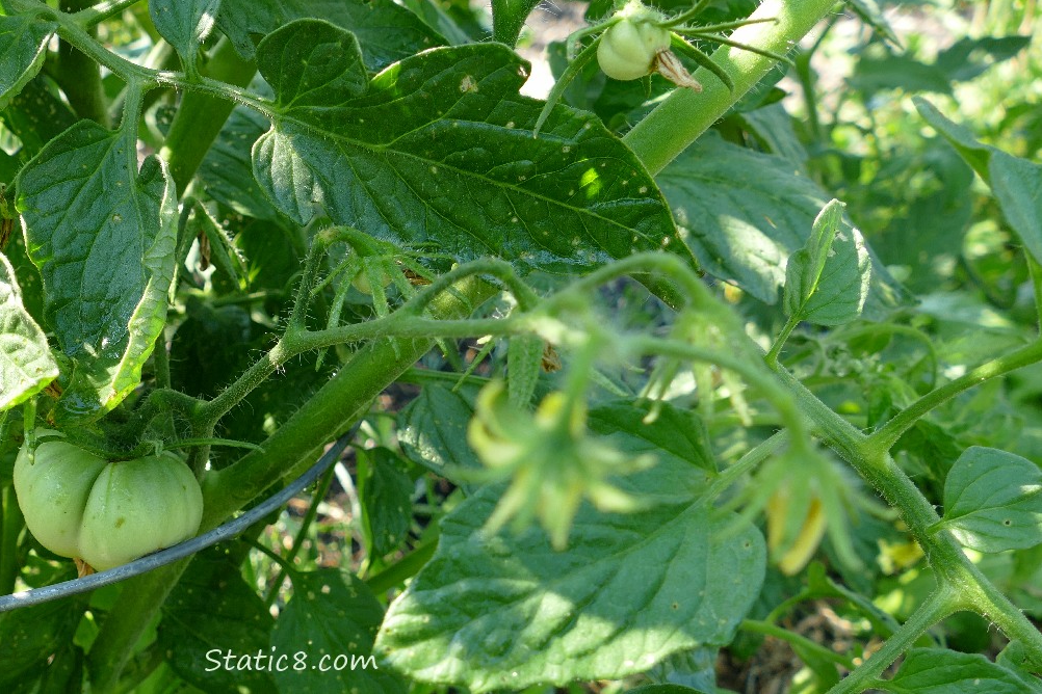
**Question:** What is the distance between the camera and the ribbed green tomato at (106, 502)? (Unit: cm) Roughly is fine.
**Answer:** 48 cm

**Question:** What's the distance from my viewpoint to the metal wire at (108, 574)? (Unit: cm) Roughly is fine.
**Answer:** 48 cm

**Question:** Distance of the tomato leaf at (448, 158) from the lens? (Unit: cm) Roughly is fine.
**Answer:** 47 cm

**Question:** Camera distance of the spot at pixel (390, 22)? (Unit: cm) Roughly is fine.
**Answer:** 52 cm

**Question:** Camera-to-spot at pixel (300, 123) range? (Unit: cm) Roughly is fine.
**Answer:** 48 cm

